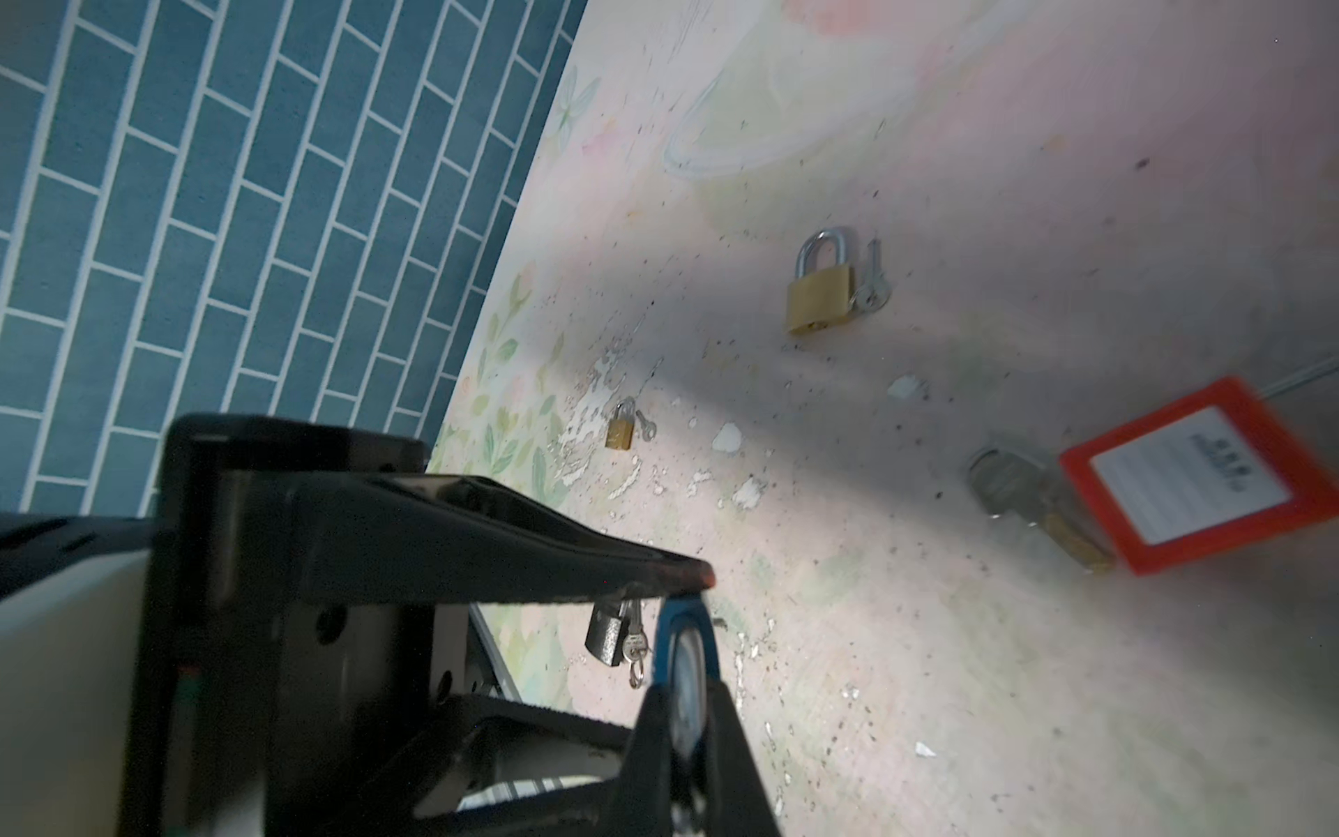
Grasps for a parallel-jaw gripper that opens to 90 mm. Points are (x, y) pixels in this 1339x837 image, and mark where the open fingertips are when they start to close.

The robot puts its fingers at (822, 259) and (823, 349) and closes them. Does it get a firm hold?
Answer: Yes

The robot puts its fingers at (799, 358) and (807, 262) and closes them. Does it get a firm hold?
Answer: Yes

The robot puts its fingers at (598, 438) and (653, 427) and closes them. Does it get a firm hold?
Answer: Yes

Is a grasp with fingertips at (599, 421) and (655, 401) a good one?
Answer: No

